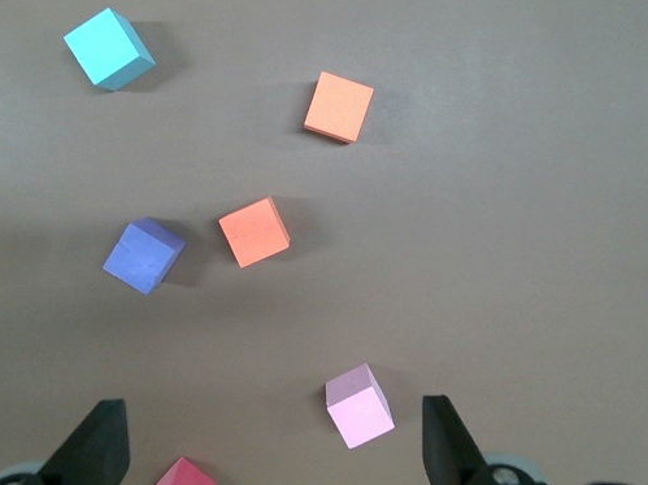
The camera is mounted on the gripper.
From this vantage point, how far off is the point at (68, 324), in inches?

About 24.6 inches.

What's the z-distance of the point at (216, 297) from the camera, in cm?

About 62.6 centimetres.

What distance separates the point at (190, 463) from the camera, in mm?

About 662 millimetres.

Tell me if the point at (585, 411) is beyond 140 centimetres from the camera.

No.

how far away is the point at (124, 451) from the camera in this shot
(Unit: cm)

About 14.9 centimetres.

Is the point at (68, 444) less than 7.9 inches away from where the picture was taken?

Yes.

